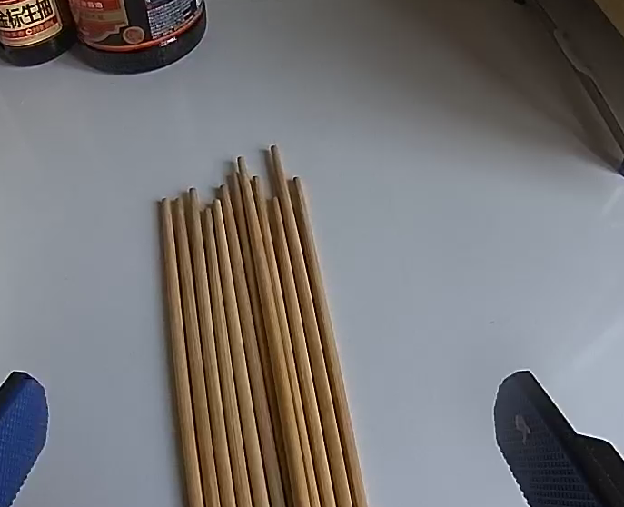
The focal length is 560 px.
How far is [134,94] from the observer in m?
0.367

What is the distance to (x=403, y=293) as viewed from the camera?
29.5cm

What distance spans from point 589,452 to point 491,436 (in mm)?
188

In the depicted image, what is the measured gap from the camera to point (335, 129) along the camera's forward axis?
1.166 feet

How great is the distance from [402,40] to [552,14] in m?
0.139

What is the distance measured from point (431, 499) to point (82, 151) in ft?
0.954

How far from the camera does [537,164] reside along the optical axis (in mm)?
351

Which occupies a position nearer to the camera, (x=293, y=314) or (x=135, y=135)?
(x=293, y=314)

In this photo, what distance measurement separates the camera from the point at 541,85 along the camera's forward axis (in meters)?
0.395

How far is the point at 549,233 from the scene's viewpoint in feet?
1.054

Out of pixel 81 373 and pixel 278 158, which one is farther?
pixel 278 158

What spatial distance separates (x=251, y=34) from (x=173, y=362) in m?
0.266

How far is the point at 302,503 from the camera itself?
0.227m

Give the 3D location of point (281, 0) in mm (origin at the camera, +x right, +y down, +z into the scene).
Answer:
(-24, -211, 433)

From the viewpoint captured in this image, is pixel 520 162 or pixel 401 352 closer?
pixel 401 352

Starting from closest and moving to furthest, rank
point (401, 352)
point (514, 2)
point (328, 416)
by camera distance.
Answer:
point (328, 416), point (401, 352), point (514, 2)

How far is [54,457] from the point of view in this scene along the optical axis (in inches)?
9.28

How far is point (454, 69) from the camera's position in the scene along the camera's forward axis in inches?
15.62

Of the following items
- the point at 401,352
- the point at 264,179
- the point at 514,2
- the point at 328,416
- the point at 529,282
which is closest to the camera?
the point at 328,416

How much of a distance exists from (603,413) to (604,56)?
0.283 meters

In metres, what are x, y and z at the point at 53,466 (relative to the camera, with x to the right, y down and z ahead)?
(-0.122, 0.104, 0.233)

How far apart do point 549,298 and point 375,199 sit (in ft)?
0.386

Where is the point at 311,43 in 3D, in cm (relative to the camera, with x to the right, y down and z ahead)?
(0.1, -16.0, 40.4)
